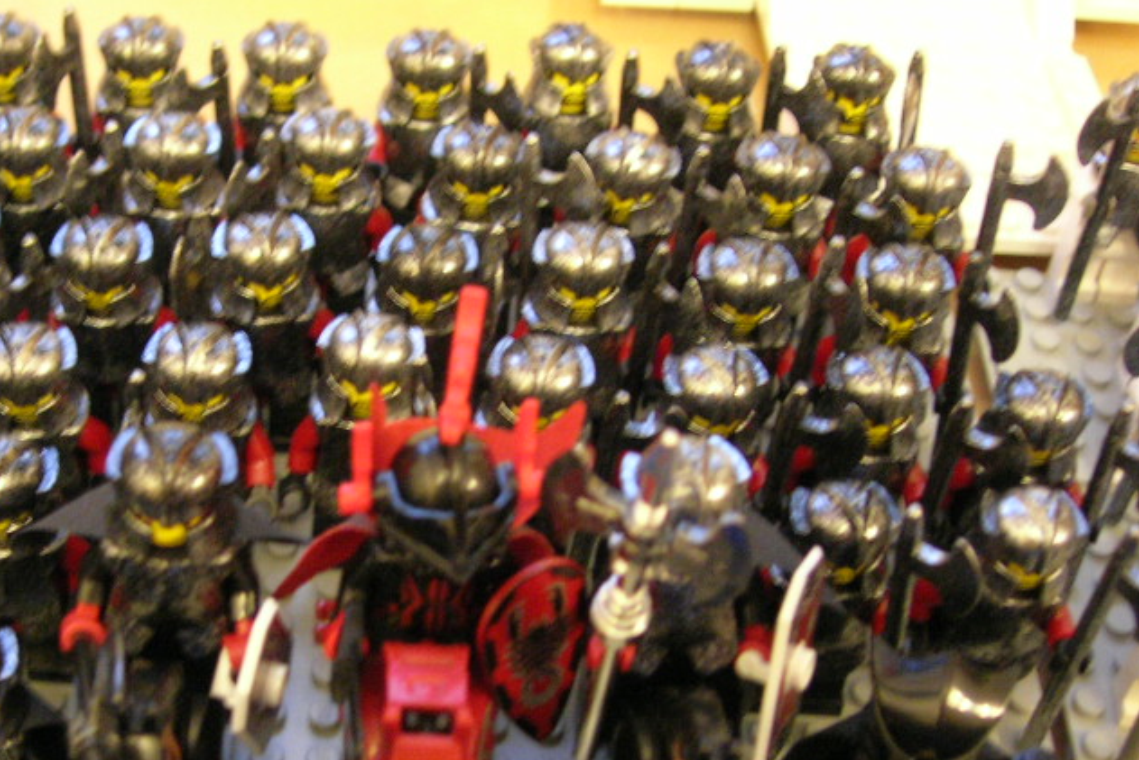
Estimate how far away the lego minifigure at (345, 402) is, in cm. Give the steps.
Endpoints: (370, 310), (315, 533)
Actual size ≈ 3.4 cm
Size in pixels = √((370 - 315)² + (533 - 310)²) = 230 px
Focal length ≈ 2030 px
Distance from the camera = focal length × actual size / size in pixels = 2030 × 3.4 / 230 = 30.0 cm
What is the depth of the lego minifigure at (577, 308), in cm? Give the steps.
Endpoints: (600, 221), (600, 391)
Actual size ≈ 2.7 cm
Size in pixels = 391 - 221 = 170 px
Distance from the camera = focal length × actual size / size in pixels = 2030 × 2.7 / 170 = 32.2 cm
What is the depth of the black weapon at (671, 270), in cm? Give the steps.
Endpoints: (704, 155), (631, 383)
Actual size ≈ 3.7 cm
Size in pixels = √((704 - 631)² + (383 - 155)²) = 239 px
Distance from the camera = focal length × actual size / size in pixels = 2030 × 3.7 / 239 = 31.4 cm
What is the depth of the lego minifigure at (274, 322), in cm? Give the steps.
Endpoints: (257, 212), (278, 442)
Actual size ≈ 3.5 cm
Size in pixels = √((278 - 257)² + (442 - 212)²) = 231 px
Distance from the camera = focal length × actual size / size in pixels = 2030 × 3.5 / 231 = 30.8 cm
